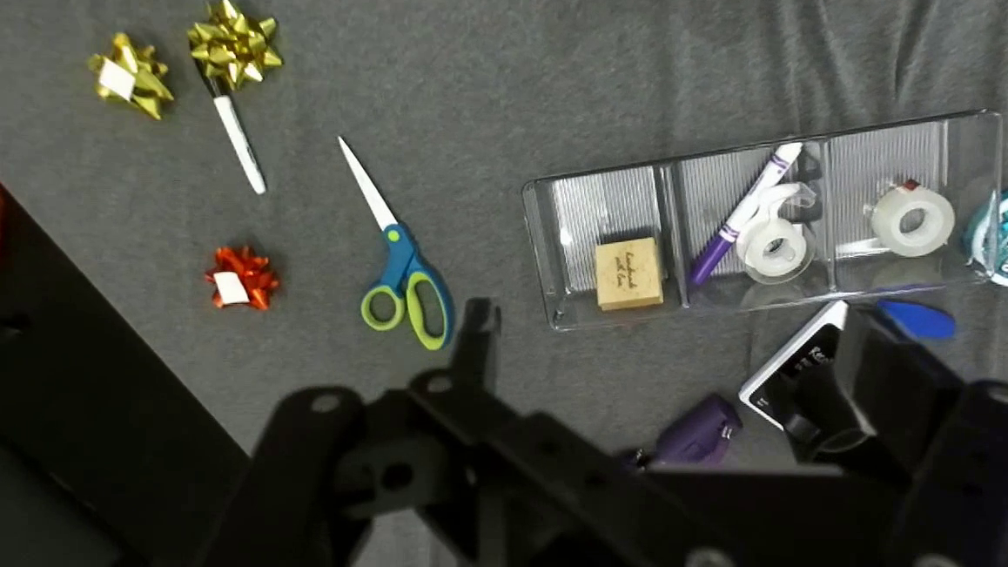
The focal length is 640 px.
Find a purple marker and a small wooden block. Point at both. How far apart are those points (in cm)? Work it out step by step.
Purple marker: at (783, 158), depth ≈ 50.1 cm
Small wooden block: at (628, 272), depth ≈ 52.0 cm
Difference across the image ≈ 14.9 cm
Depth difference = 52.0 - 50.1 = 1.9 cm
Straight-line distance = √(difference across the image² + depth difference²) = √(14.9² + 1.9²) = 15.0 cm
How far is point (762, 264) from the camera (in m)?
0.524
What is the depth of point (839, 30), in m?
0.474
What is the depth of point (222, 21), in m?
0.516
